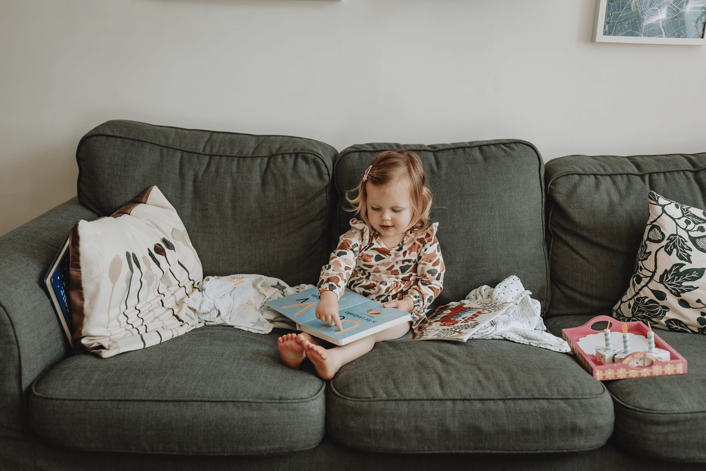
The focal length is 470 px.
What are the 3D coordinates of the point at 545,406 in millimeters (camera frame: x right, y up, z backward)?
(433, -385, -1065)

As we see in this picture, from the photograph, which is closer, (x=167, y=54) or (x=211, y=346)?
(x=211, y=346)

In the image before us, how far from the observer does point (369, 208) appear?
1453mm

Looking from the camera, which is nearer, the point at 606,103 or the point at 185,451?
the point at 185,451

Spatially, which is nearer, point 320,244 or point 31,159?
point 320,244

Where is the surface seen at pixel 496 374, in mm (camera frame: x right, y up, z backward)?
(342, -333, -1132)

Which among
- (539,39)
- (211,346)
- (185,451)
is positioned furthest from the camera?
(539,39)

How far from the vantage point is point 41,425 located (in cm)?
107

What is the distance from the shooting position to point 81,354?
1.20 metres

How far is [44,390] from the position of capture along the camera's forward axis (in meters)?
1.07

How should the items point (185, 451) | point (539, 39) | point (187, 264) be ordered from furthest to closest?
point (539, 39) → point (187, 264) → point (185, 451)

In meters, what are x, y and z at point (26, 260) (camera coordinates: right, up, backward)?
(-0.83, -0.06, -1.21)

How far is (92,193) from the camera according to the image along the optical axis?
161cm

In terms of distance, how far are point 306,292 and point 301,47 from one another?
0.94 metres

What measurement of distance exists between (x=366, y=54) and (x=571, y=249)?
1020 mm

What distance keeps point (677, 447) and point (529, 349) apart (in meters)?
0.37

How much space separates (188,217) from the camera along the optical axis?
5.18 feet

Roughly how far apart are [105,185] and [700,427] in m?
1.79

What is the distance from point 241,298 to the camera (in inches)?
57.9

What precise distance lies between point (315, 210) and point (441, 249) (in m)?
0.43

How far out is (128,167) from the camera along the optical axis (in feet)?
5.16

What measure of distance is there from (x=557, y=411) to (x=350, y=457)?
49cm

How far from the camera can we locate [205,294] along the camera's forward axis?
1460 millimetres
